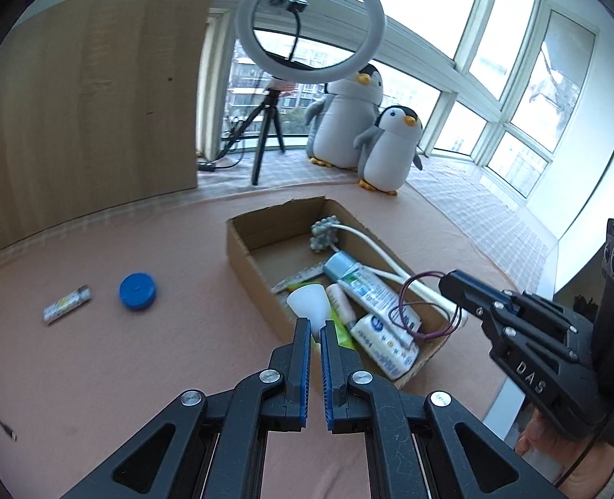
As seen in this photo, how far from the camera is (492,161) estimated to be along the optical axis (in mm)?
1308

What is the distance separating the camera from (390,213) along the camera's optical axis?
0.53 meters

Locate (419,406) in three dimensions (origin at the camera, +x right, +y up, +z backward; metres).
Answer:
(0.033, -0.046, -0.059)

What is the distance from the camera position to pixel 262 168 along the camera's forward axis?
0.55 meters

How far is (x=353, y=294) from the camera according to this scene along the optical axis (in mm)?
287

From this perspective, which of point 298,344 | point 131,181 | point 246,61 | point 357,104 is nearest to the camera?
point 298,344

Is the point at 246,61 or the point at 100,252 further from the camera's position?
the point at 246,61

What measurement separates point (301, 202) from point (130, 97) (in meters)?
0.34

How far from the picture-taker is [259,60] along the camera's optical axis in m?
0.37

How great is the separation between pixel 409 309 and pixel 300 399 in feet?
0.91

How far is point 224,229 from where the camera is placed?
379mm

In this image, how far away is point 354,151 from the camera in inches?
23.14

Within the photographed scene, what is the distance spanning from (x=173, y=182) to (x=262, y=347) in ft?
1.10

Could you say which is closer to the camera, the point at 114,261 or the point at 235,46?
the point at 114,261

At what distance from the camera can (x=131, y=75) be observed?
0.26 m

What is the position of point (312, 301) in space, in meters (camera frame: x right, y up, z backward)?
(0.003, -0.027, -0.130)

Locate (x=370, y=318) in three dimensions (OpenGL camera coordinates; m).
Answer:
(0.068, -0.074, -0.261)

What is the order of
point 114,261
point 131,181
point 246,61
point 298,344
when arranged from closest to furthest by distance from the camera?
point 298,344, point 114,261, point 131,181, point 246,61

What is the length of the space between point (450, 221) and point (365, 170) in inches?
10.48

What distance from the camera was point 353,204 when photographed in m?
0.52

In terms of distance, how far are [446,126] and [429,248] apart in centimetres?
91.4

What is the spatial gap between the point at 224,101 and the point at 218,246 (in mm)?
332

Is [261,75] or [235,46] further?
[261,75]
